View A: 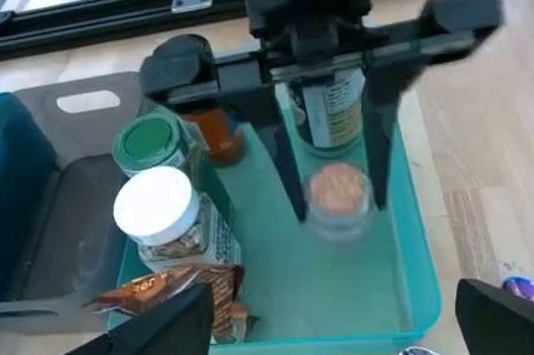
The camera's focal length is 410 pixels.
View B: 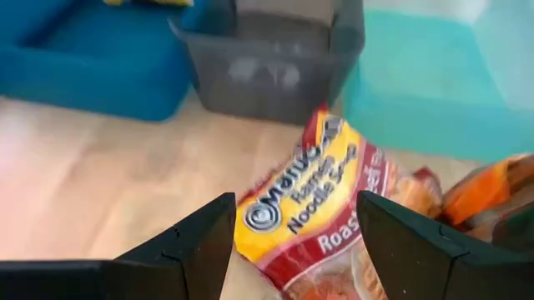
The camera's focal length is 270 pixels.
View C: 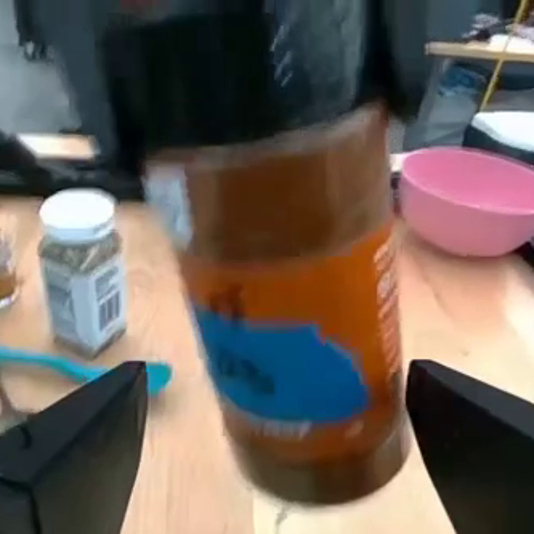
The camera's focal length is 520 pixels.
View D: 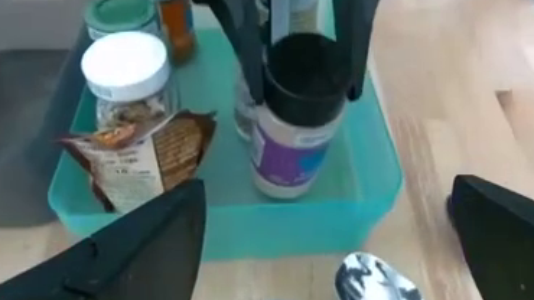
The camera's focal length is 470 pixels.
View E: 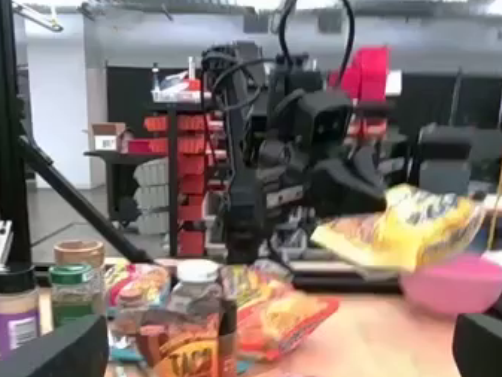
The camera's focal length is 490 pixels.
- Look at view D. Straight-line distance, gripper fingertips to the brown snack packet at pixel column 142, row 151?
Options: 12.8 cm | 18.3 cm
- 12.8 cm
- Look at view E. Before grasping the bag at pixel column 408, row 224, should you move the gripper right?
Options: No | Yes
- Yes
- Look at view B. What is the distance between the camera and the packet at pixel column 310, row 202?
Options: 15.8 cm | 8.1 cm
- 15.8 cm
